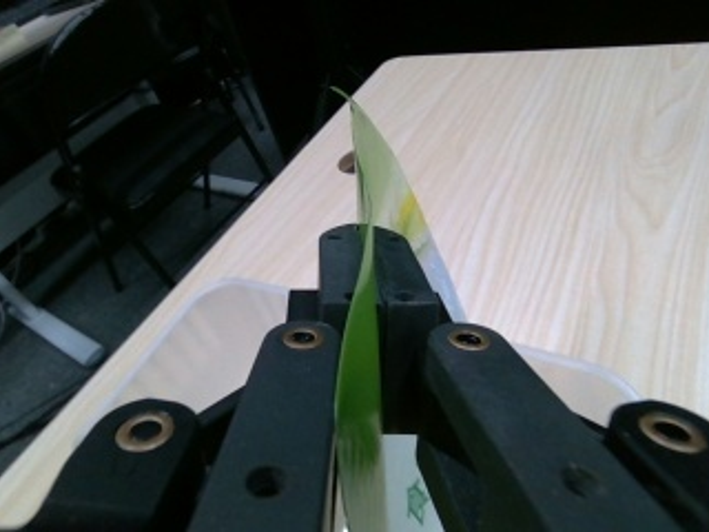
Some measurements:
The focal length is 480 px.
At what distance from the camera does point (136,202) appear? About 107.3 centimeters
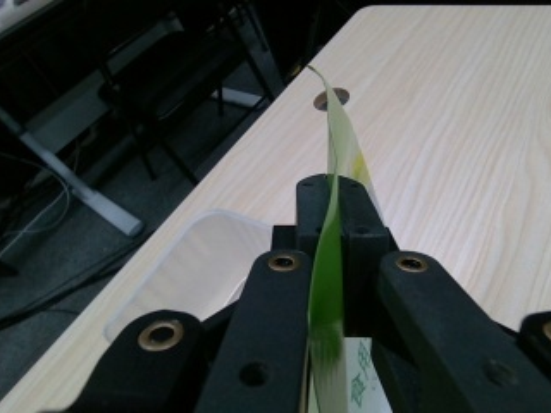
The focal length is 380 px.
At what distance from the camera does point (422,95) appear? About 44.9 centimeters
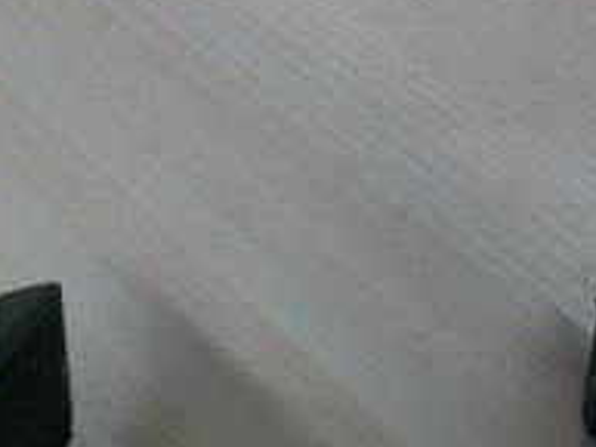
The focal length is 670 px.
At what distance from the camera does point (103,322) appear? About 11.7 centimeters
